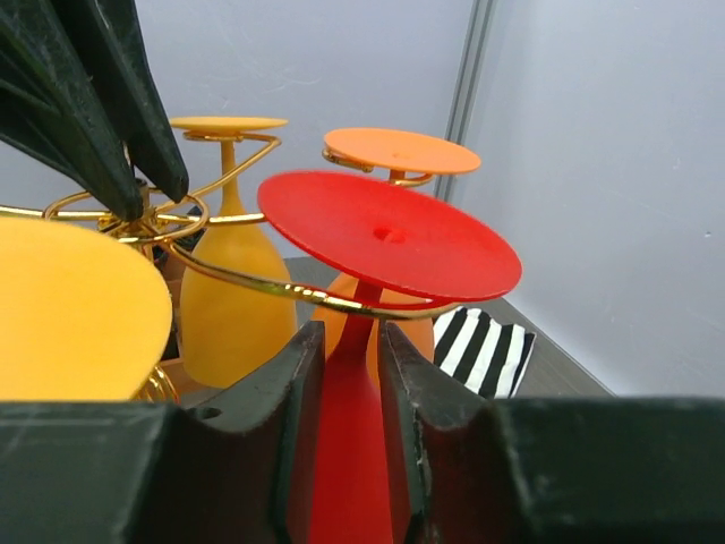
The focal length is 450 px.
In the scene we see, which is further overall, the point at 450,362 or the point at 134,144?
the point at 450,362

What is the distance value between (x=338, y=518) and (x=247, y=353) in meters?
0.177

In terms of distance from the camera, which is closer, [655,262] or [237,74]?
[655,262]

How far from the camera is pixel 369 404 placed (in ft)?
0.458

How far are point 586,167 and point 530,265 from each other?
0.181 m

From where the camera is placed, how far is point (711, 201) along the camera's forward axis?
48.6cm

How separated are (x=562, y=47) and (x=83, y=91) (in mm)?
695

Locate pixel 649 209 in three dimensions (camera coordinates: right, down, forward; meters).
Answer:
(0.366, -0.085, 0.549)

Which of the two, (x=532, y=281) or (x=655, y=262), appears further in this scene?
(x=532, y=281)

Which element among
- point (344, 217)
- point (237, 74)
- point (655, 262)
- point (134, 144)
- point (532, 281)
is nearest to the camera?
point (344, 217)

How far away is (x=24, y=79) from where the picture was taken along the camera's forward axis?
0.461ft

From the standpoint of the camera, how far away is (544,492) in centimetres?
3.1

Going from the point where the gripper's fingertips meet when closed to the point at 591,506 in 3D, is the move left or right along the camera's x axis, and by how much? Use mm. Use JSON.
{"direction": "right", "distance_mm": 18}

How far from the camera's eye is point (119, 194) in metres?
0.146

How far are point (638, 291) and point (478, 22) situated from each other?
1.731ft

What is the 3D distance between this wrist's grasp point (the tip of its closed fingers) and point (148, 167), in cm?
9.4

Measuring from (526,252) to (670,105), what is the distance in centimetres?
29.0

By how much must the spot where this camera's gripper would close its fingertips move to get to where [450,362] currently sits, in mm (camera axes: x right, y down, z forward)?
(128, 96, 448)

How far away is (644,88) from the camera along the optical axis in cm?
54.2

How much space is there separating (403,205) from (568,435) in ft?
0.385

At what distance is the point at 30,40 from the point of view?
12.5cm

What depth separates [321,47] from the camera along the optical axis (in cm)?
71.6

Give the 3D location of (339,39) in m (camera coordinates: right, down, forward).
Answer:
(-0.028, -0.387, 0.720)

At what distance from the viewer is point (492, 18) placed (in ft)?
2.506

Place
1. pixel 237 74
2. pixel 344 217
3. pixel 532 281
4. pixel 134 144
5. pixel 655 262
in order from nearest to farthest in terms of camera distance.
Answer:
pixel 344 217
pixel 134 144
pixel 655 262
pixel 237 74
pixel 532 281

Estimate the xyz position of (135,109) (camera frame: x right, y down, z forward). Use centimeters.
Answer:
(-7.5, -5.7, 14.9)

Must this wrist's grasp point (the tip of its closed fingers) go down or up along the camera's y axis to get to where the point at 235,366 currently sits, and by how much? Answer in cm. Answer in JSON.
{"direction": "down", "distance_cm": 4.2}
